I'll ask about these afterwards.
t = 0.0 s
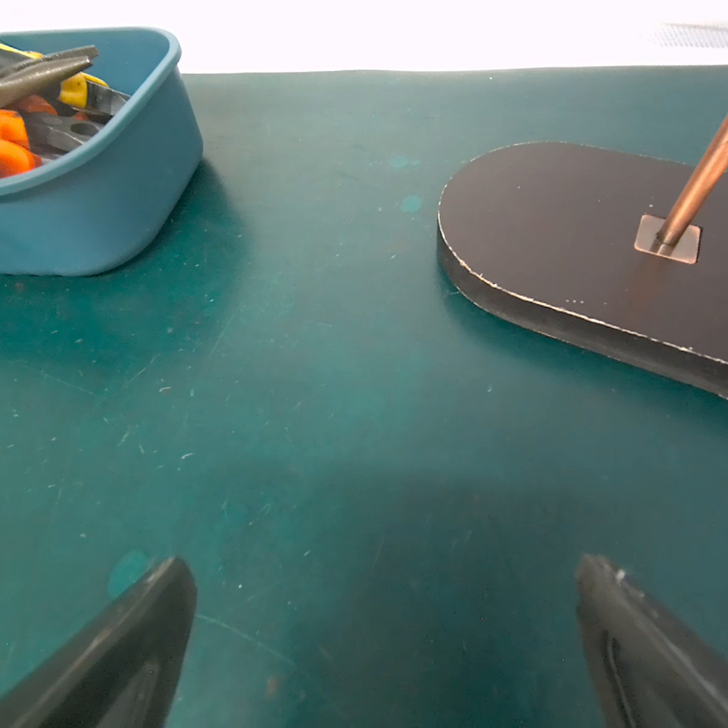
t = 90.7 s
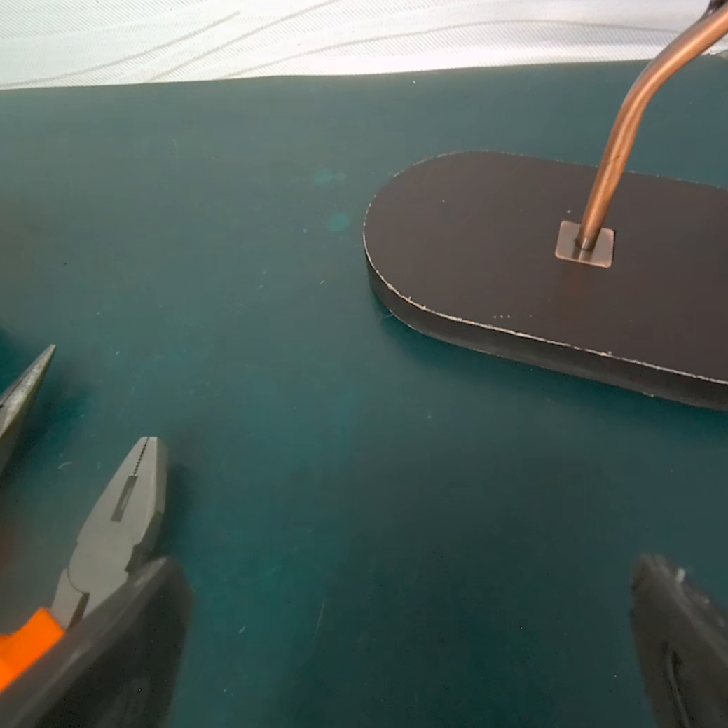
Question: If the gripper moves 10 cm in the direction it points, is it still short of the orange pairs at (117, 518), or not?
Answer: no

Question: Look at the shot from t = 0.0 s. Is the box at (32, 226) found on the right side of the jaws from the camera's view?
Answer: no

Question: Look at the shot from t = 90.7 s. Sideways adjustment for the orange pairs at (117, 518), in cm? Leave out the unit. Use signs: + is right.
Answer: -9.8

